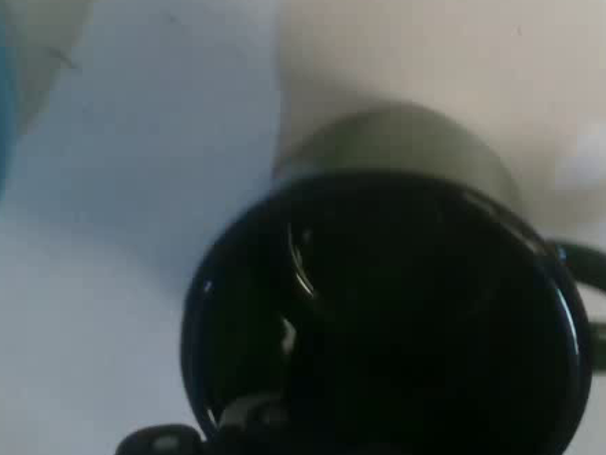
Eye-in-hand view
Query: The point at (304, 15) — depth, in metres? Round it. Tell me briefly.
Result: The point at (304, 15) appears at a camera distance of 0.24 metres.
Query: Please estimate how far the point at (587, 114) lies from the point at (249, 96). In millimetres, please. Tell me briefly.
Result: The estimated distance from the point at (249, 96) to the point at (587, 114) is 101 millimetres.
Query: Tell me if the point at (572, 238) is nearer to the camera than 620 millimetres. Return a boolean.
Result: true
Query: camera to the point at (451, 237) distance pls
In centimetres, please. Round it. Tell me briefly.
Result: In camera coordinates, the point at (451, 237) has a depth of 25 centimetres.
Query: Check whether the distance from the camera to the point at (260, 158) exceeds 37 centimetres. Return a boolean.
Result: false
